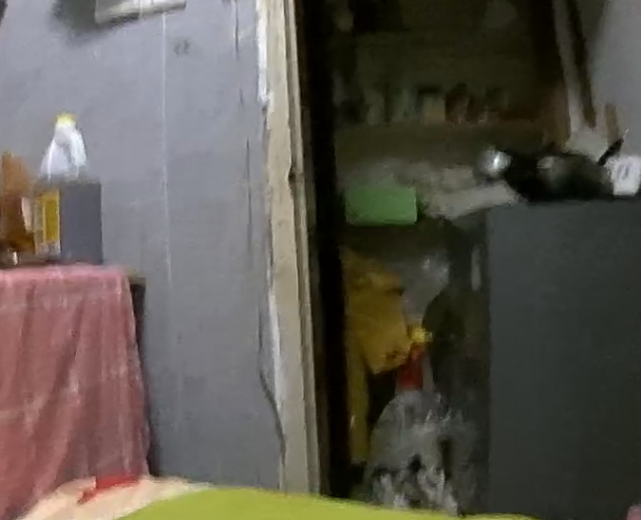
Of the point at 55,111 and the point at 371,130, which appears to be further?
the point at 371,130

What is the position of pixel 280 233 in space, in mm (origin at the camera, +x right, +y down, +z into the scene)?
(-61, -41, 898)

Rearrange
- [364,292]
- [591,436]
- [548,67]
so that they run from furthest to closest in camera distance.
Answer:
[548,67] > [364,292] > [591,436]

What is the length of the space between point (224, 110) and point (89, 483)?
601 mm

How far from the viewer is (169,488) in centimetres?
51.6

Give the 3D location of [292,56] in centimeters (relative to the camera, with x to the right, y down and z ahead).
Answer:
(-4.4, -34.2, 93.2)

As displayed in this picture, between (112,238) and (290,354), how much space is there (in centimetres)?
34.9

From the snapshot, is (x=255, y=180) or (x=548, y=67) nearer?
(x=255, y=180)

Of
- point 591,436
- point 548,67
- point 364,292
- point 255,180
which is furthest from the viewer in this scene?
point 548,67

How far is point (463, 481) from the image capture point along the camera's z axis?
1453mm

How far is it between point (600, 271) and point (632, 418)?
339mm

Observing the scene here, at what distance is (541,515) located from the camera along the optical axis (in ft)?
3.81

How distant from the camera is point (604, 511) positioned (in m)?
1.14

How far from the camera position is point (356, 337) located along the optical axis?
1.79 metres

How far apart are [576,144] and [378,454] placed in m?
1.28

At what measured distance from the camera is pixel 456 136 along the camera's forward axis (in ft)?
6.97

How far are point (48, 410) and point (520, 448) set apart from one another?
97.9 cm

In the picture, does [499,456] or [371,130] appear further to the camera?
[371,130]

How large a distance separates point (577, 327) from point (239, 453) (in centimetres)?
76.5

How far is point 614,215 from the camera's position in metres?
1.18

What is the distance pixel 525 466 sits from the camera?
1172 millimetres

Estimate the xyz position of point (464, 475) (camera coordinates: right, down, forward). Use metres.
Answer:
(0.385, 0.555, 1.427)

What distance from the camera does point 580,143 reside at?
1894 mm
